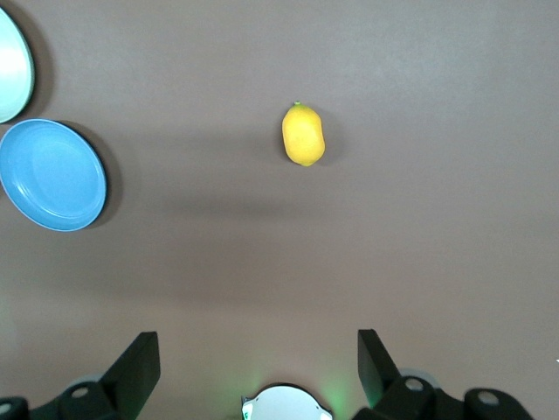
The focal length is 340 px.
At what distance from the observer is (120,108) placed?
54.8cm

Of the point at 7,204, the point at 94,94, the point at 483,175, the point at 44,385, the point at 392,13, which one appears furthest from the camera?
the point at 44,385

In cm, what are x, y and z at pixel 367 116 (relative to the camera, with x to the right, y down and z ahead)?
(12.7, -14.0, 50.1)

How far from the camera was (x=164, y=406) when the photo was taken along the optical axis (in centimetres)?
75.5

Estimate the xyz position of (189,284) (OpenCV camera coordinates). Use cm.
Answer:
(-17.5, 13.9, 64.0)

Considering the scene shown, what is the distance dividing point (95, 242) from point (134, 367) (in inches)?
23.42

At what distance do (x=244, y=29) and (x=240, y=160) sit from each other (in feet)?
0.63

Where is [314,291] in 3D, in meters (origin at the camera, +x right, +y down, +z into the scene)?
(0.060, 0.144, 0.608)

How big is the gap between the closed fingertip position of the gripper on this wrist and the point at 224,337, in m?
0.55

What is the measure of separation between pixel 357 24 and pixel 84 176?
1.668 ft

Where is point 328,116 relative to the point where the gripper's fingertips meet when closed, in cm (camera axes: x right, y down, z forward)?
(8.2, -20.2, 34.4)

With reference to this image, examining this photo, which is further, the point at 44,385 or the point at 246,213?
the point at 44,385

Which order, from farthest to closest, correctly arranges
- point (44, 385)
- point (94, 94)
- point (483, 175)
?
1. point (44, 385)
2. point (94, 94)
3. point (483, 175)

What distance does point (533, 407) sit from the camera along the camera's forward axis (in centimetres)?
62.5

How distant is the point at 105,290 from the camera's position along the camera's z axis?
0.67 meters

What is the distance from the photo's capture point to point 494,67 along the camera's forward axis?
0.46 meters

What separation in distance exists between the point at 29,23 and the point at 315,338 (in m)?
0.71

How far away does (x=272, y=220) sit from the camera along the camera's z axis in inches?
22.64

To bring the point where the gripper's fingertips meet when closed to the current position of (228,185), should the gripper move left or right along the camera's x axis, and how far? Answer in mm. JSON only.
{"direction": "left", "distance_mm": 78}

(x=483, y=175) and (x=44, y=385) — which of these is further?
(x=44, y=385)

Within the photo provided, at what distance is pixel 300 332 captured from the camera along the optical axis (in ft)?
2.10

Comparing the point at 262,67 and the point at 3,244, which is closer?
the point at 262,67

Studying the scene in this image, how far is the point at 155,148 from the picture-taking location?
0.56 m

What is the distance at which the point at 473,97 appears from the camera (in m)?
0.47

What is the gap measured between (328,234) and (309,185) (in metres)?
0.09

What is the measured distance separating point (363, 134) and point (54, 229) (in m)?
0.57

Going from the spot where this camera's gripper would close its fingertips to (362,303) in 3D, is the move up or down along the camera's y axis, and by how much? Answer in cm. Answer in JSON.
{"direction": "down", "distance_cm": 10.4}
